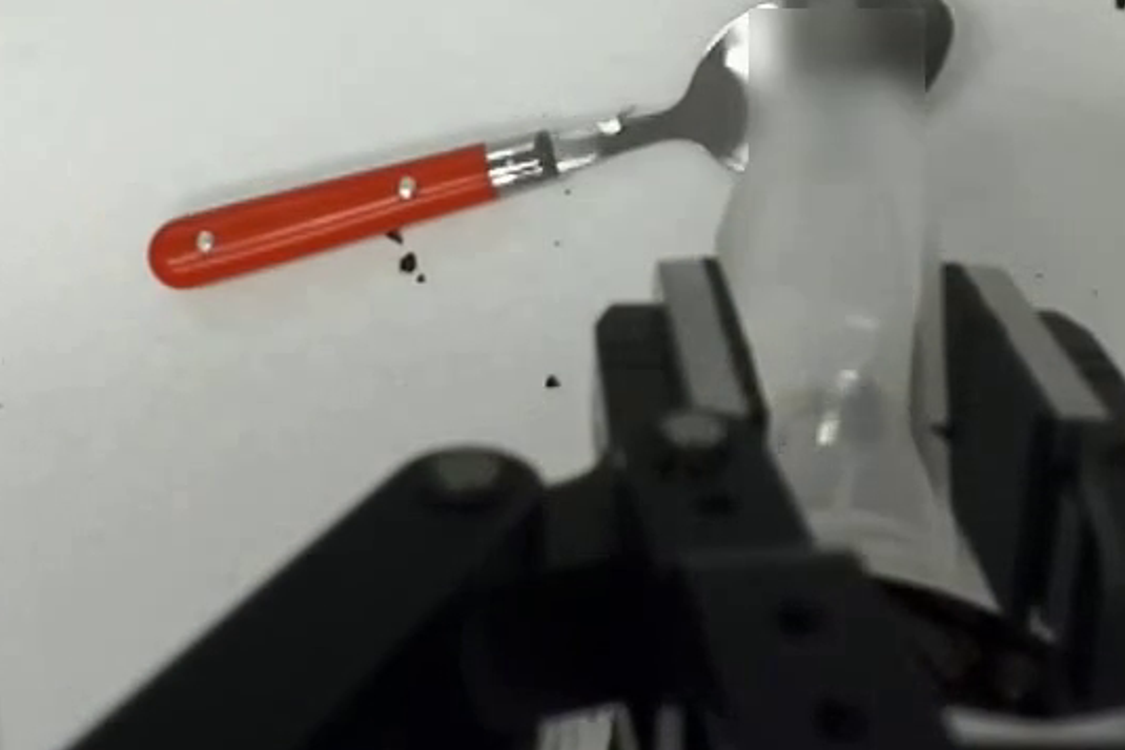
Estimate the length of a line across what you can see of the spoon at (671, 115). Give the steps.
Actual size ≈ 18.1 cm
Opposite edges: (221, 280), (952, 13)
Size in pixels = √((952 - 221)² + (280 - 13)²) = 778 px
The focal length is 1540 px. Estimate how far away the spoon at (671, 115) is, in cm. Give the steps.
Distance = focal length × actual size / size in pixels = 1540 × 18.1 / 778 = 35.8 cm
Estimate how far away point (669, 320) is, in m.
0.158
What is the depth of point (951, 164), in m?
0.350
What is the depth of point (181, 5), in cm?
39.2
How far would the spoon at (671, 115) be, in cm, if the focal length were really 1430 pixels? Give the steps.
Distance = focal length × actual size / size in pixels = 1430 × 18.1 / 778 = 33.3 cm
